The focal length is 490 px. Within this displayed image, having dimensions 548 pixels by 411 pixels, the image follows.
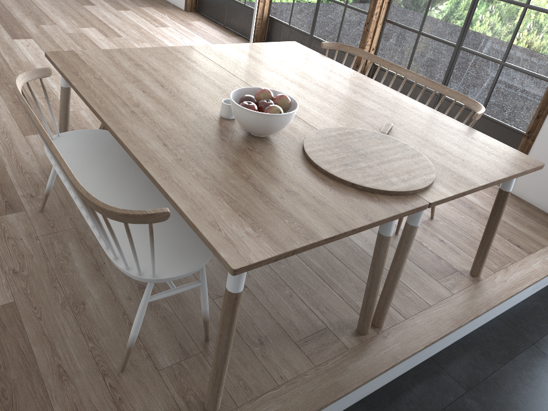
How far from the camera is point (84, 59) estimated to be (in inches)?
107

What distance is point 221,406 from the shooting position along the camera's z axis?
6.34 feet

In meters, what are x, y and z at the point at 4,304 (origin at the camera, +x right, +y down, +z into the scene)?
(-1.18, 0.44, 2.13)

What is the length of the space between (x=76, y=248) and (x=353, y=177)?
57.9 inches

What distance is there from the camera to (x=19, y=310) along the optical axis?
2.12 meters

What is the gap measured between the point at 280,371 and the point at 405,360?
1.99 feet

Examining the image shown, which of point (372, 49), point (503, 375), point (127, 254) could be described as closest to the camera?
point (127, 254)

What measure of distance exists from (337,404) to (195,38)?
5.11 m

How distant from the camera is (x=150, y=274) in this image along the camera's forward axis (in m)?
1.80

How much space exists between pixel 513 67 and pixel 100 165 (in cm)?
315

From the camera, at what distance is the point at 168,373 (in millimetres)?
2006

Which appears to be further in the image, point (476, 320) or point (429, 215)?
point (429, 215)

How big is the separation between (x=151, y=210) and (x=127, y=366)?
0.81 m

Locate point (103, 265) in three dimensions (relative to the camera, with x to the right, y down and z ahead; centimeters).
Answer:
(-85, 30, 244)

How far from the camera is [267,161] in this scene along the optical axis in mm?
2058

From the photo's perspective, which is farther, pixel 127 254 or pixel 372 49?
pixel 372 49

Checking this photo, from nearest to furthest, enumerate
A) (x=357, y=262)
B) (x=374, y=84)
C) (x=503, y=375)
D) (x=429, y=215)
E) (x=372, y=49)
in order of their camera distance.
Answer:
(x=503, y=375)
(x=357, y=262)
(x=374, y=84)
(x=429, y=215)
(x=372, y=49)

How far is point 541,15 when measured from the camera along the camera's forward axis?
11.7 ft

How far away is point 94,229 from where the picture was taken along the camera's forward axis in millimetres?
1951

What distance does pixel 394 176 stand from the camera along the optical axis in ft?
6.89

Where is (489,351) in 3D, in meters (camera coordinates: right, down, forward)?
(1.11, 0.75, 2.64)

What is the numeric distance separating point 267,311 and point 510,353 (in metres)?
1.31

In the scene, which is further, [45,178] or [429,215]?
[429,215]
